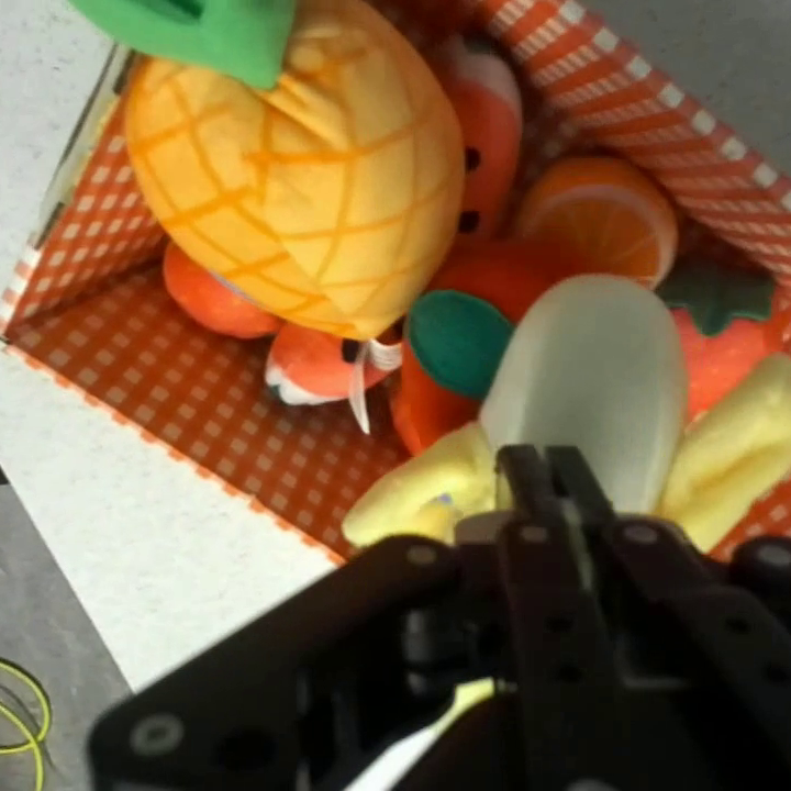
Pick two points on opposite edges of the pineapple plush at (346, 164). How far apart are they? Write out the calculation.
Actual size ≈ 7.6 cm
Opposite edges: (169, 233), (459, 122)
Size in the image = √((459 − 169)² + (233 − 122)²) = 311 px
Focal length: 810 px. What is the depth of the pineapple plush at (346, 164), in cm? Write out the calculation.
Distance from the camera = focal length × actual size / size in the image = 810 × 7.6 / 311 = 19.8 cm
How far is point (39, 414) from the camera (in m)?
0.386
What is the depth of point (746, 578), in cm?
11.8
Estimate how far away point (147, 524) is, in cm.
40.9
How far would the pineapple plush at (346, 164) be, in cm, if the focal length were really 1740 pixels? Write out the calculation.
Distance from the camera = focal length × actual size / size in the image = 1740 × 7.6 / 311 = 42.5 cm
